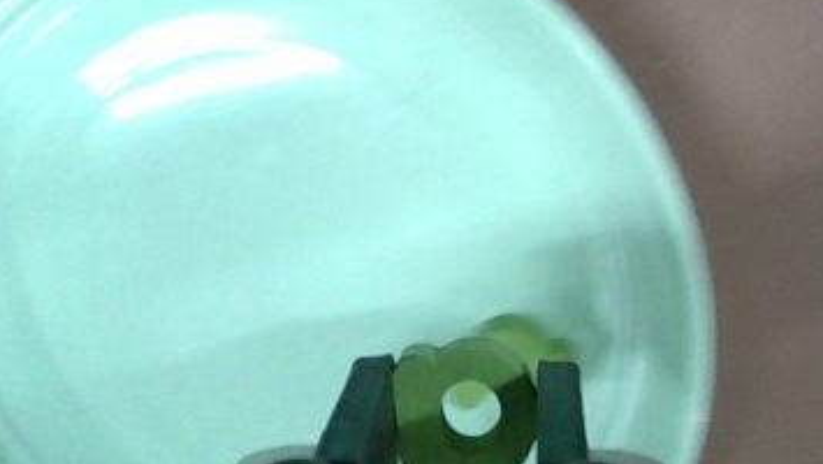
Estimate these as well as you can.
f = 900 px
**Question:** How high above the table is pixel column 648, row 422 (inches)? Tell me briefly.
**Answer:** Its height is 0.8 inches.

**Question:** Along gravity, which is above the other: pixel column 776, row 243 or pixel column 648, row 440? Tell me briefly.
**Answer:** It's pixel column 648, row 440.

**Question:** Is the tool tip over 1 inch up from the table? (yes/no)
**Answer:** yes

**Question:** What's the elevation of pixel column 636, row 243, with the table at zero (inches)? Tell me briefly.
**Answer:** Its height is 0.6 inches.

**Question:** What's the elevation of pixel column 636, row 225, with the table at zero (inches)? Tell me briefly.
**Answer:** Its height is 0.7 inches.

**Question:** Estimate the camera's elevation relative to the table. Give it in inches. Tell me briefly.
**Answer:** It's 7.7 inches up.

